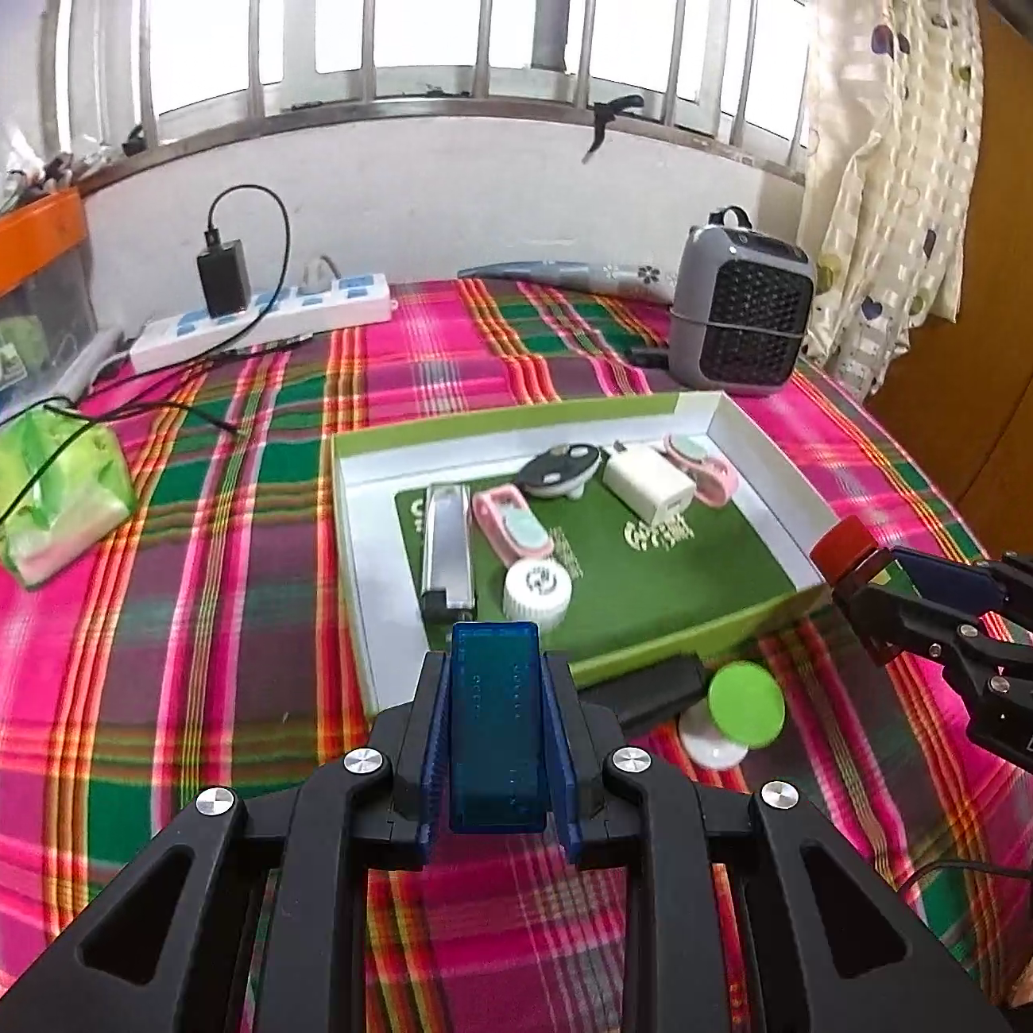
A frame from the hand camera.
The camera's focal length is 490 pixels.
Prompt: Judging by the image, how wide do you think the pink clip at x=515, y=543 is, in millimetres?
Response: About 24mm

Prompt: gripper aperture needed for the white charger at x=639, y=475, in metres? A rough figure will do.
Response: About 0.05m

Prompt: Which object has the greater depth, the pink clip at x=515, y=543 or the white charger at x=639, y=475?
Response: The white charger

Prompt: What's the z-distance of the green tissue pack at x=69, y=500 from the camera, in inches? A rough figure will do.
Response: About 8in

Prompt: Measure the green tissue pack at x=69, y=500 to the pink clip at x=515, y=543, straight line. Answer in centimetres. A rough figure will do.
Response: About 24cm

